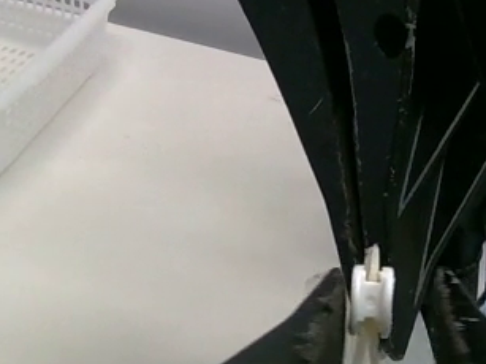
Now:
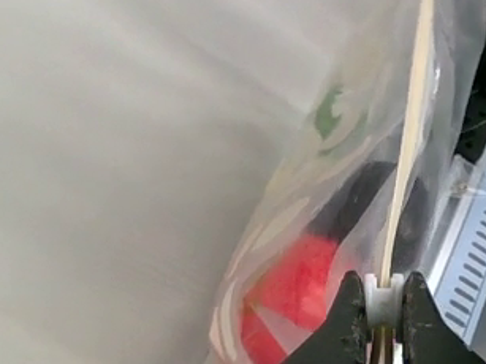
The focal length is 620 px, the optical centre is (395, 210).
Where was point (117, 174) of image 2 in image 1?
out of view
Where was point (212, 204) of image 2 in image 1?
out of view
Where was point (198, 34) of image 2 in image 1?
[166, 332]
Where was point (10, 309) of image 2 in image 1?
out of view
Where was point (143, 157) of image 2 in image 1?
out of view
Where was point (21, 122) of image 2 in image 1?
out of view
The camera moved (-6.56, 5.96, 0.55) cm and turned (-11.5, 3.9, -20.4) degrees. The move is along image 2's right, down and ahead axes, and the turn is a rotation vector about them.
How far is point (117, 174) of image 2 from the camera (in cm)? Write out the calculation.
In image 1: out of view, so can't triangulate
Estimated depth ~ 38.5 cm
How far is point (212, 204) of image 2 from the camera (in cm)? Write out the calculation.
In image 1: out of view, so can't triangulate
Estimated depth ~ 40.6 cm
